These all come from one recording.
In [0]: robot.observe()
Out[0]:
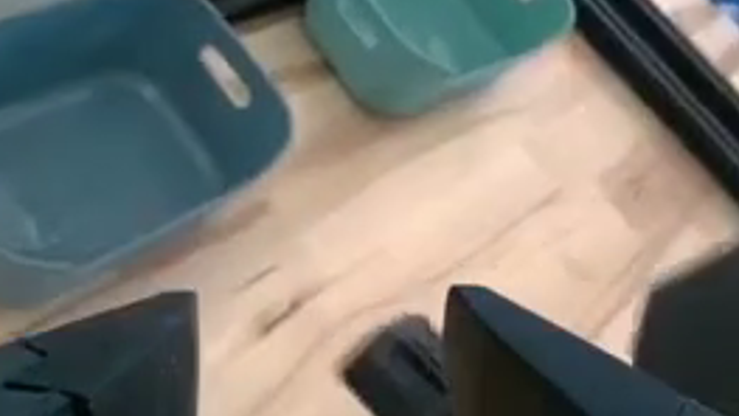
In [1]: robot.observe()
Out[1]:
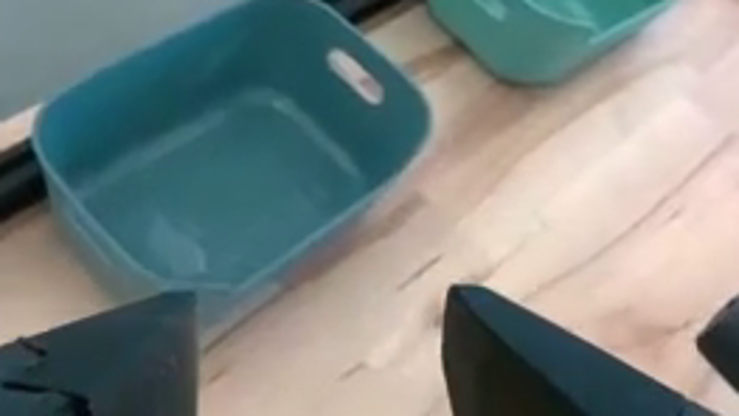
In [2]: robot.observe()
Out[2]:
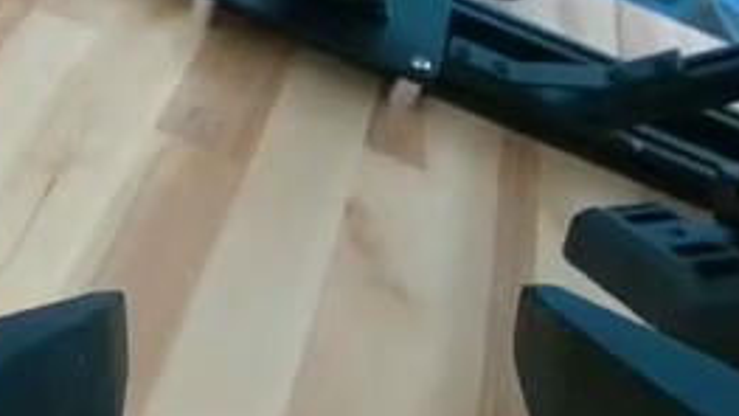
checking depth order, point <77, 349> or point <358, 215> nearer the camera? Point <77, 349>
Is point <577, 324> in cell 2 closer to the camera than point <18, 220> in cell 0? Yep
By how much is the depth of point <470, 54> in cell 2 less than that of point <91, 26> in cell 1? 110.0 cm
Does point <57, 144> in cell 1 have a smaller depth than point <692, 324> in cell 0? Nope
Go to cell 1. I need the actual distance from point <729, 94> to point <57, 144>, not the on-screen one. 38.9 cm
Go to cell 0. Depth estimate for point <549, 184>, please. 56.2 cm
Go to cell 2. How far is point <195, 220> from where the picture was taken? 35.0 cm
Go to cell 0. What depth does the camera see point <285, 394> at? 39.3 cm
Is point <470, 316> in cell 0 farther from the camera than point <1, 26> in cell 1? Nope
